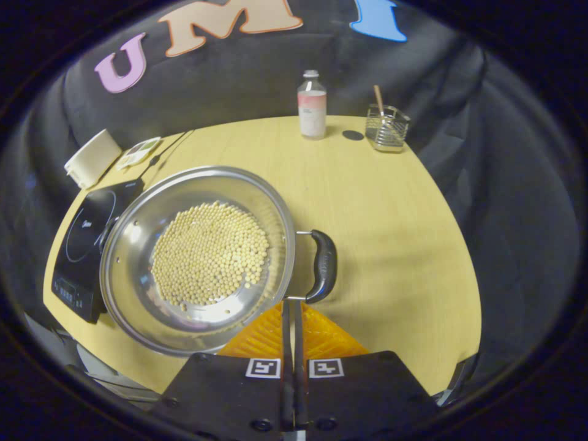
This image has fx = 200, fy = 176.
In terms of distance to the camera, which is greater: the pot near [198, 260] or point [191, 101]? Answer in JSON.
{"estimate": "point [191, 101]"}

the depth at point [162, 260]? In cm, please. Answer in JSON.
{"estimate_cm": 25.0}

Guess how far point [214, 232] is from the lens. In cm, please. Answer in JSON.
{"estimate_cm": 28.0}

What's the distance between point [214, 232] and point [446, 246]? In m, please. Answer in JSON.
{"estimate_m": 0.368}

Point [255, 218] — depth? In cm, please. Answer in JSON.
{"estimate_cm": 27.9}

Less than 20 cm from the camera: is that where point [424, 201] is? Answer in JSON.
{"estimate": false}

